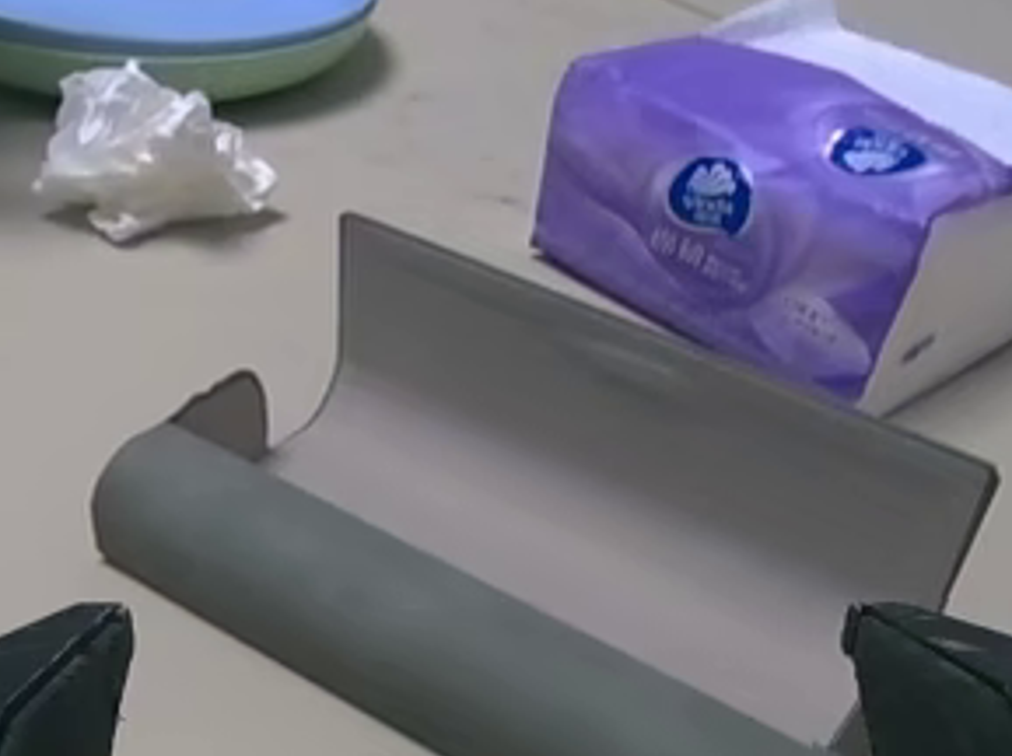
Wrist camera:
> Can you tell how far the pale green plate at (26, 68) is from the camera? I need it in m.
About 0.473 meters from the camera.
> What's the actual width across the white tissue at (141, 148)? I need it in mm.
Looks like 64 millimeters.
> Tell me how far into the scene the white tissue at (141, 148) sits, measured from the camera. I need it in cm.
About 40.2 centimeters.
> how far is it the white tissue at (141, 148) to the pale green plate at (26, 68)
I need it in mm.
It comes to 99 millimeters.
